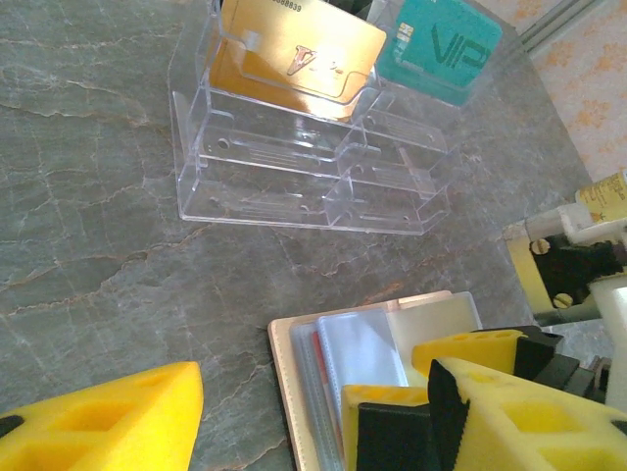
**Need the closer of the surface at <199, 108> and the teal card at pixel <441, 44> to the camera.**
The surface at <199, 108>

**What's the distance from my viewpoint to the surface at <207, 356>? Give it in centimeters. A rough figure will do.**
About 18 centimeters

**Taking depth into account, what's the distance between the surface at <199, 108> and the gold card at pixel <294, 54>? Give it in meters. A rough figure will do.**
About 0.06 meters

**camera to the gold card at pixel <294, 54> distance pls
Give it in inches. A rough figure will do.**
About 8 inches

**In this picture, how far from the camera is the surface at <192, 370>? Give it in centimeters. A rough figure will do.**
About 9 centimeters

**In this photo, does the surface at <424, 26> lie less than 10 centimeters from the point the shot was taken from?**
No

